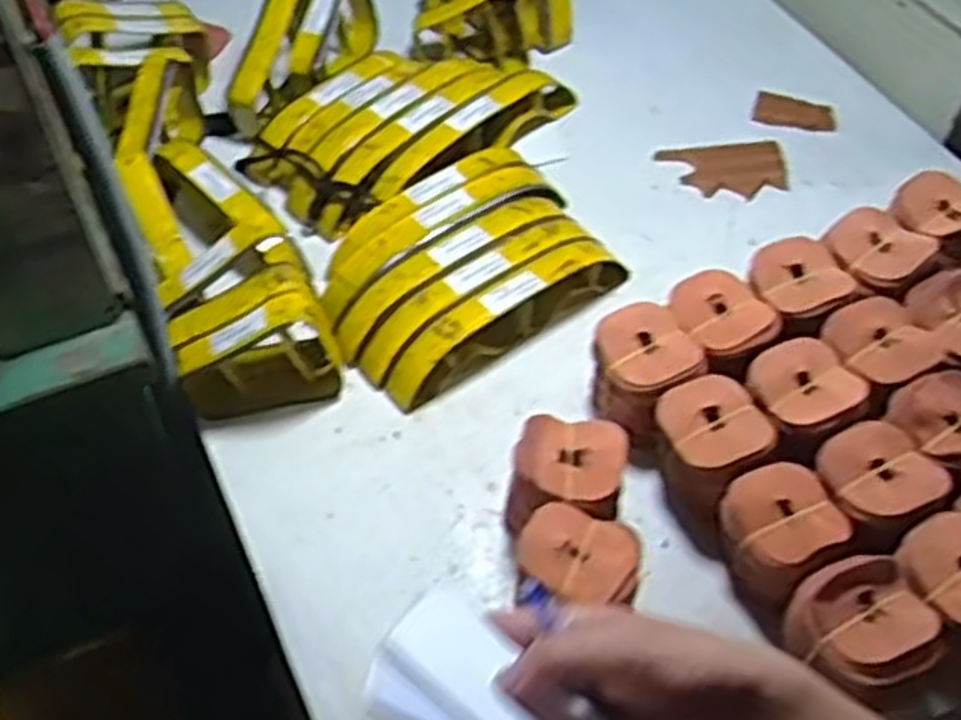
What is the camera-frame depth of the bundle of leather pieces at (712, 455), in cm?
72.2
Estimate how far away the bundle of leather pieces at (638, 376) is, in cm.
75.4
